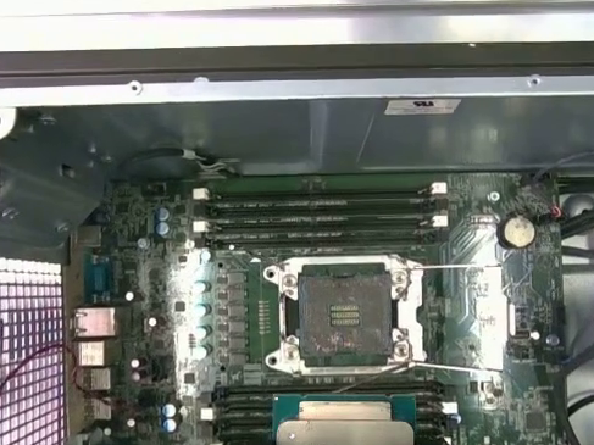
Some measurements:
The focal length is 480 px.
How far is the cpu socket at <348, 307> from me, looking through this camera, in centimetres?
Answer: 31.0 cm
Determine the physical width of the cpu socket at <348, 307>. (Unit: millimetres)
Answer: 87 mm
